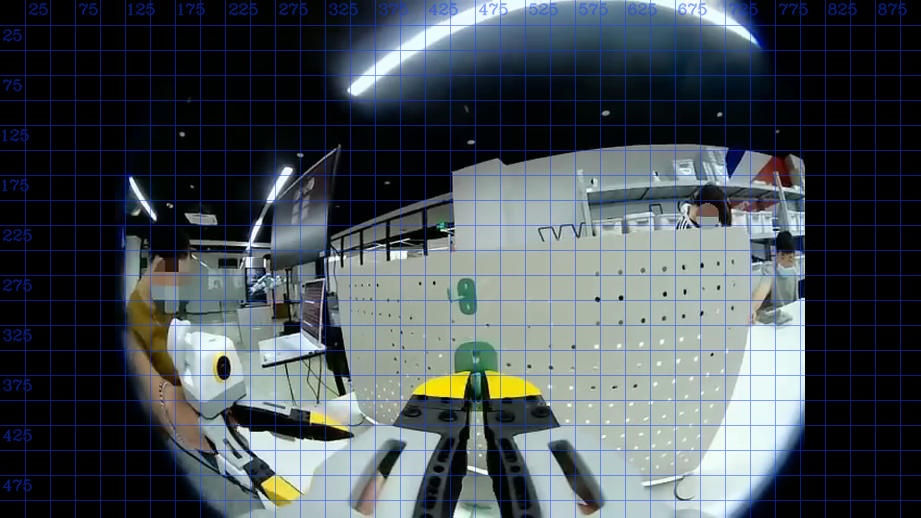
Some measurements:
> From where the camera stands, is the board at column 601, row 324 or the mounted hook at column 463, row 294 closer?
The board
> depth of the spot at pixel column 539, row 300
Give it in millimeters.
About 241 millimeters
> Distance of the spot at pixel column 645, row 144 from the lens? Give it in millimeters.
About 2042 millimeters
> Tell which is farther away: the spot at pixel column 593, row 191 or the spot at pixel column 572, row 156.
The spot at pixel column 572, row 156
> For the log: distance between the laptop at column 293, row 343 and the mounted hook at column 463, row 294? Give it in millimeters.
About 819 millimeters
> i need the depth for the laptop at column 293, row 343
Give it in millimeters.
About 644 millimeters
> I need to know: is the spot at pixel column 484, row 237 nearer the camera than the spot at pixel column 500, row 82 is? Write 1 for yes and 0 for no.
0
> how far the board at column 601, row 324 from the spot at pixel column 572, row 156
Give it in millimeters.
About 2895 millimeters
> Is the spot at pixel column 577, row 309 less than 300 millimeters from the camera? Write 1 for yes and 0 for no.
1
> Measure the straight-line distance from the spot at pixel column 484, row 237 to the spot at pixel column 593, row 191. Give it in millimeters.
About 1434 millimeters
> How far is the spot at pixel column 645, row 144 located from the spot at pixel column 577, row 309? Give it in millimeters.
About 3287 millimeters
